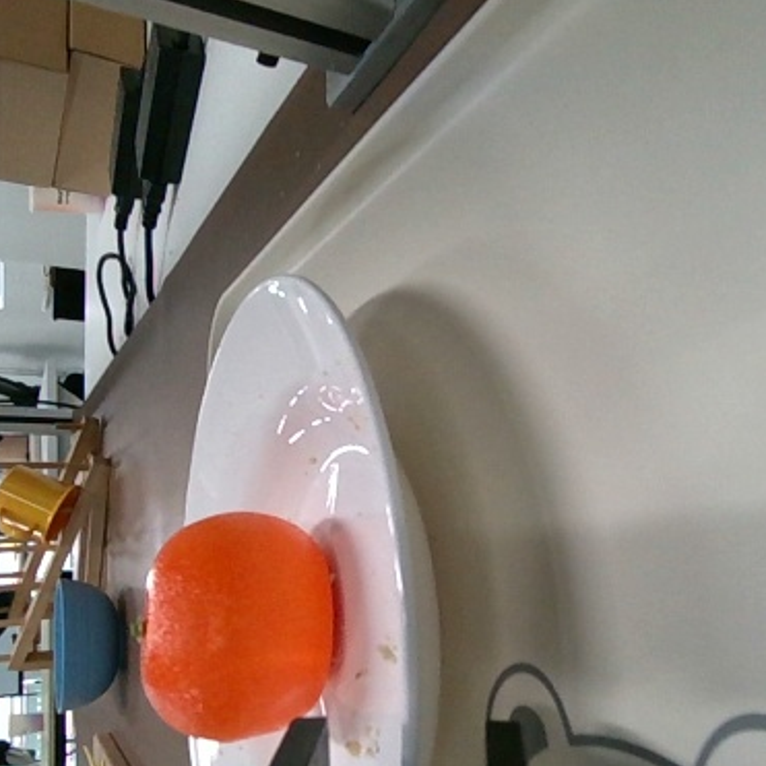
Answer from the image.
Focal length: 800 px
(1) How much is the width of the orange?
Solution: 2.3in.
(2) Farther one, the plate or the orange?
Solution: The plate.
